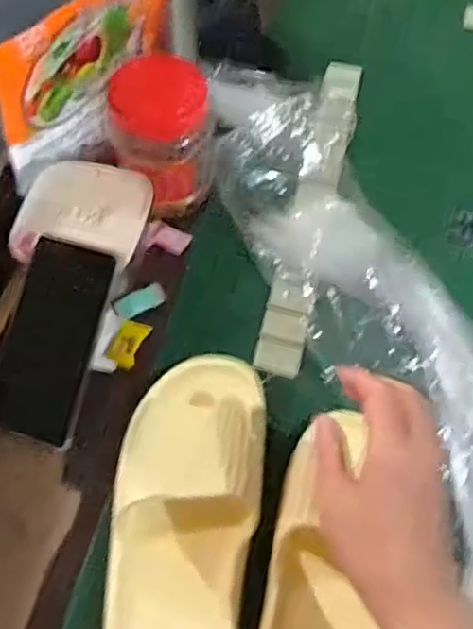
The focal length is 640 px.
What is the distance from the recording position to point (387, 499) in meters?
0.36

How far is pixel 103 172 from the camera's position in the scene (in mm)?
565

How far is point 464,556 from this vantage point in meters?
0.48

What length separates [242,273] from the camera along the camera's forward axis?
598 millimetres

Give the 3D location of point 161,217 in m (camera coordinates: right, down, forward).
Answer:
(-0.075, -0.096, 0.625)

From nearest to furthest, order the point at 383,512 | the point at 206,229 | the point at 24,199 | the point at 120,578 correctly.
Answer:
the point at 383,512
the point at 120,578
the point at 24,199
the point at 206,229

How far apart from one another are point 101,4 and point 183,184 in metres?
0.18

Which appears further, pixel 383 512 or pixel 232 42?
pixel 232 42

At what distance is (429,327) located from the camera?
0.56 m

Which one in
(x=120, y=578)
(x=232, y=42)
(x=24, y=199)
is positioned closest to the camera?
(x=120, y=578)

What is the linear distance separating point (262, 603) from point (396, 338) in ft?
0.77

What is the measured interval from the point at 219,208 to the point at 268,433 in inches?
8.91

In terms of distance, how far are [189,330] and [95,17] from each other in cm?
26.9

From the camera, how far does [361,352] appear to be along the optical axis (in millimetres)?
554

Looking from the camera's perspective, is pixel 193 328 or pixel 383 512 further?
pixel 193 328

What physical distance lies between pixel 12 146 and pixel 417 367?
375 mm

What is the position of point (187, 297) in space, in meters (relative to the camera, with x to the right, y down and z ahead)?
(-0.045, -0.017, 0.589)

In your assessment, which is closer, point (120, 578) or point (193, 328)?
point (120, 578)

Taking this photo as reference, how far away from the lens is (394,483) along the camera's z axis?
35.9cm

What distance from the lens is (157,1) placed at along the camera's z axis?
514mm

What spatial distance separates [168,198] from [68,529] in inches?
11.63

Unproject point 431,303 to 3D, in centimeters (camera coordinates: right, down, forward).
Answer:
(16.9, -1.1, 57.0)

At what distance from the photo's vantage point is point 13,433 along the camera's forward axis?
1.655 ft
